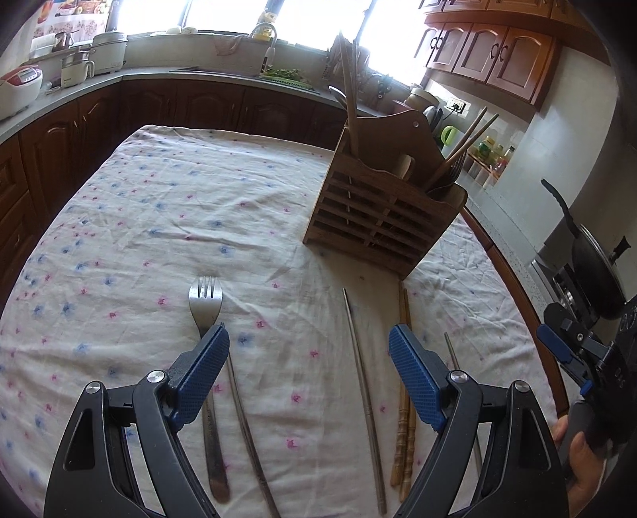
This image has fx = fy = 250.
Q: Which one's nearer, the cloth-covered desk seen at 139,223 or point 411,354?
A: Point 411,354 is in front.
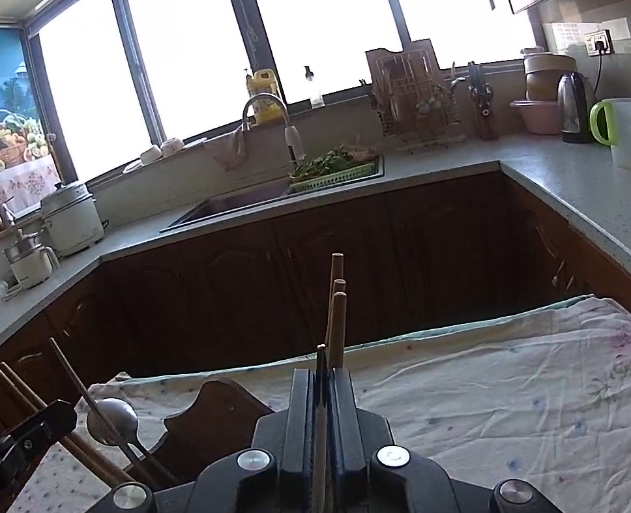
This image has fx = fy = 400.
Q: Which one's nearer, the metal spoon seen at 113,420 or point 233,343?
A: The metal spoon seen at 113,420 is in front.
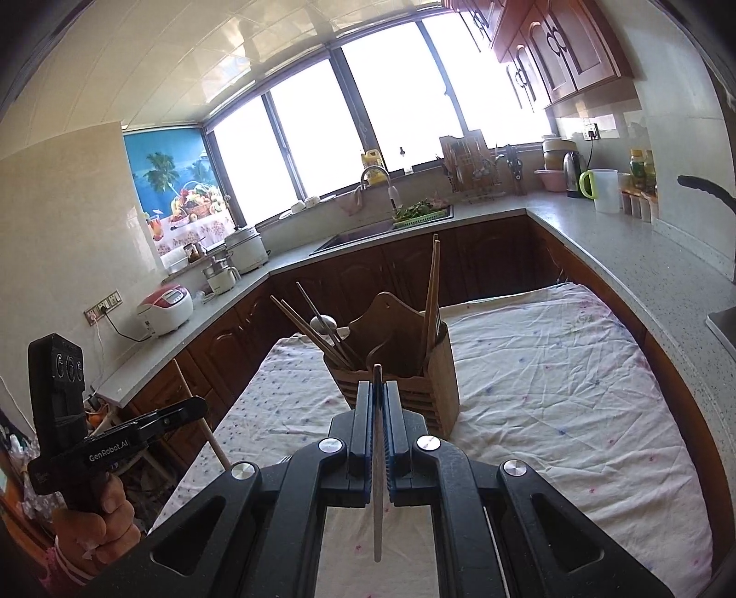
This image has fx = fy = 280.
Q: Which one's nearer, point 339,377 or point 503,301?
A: Point 339,377 is in front.
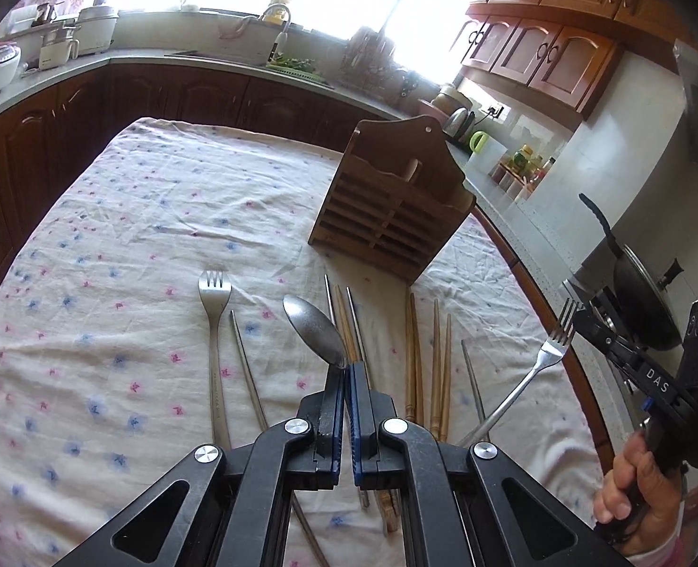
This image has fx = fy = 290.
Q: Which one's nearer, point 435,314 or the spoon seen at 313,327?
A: The spoon seen at 313,327 is in front.
